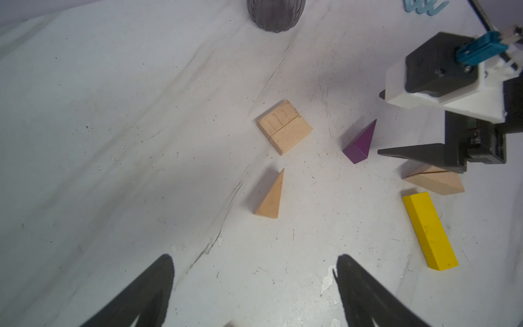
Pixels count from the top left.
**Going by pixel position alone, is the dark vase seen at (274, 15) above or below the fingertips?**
Above

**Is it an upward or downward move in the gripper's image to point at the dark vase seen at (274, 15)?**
Up

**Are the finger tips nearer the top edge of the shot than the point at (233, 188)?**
No

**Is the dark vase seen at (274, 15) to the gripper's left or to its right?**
Right

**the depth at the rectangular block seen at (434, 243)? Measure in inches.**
9.3 inches

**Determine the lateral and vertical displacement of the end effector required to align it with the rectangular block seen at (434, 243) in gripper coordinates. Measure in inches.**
9.0 inches to the right, 4.2 inches down

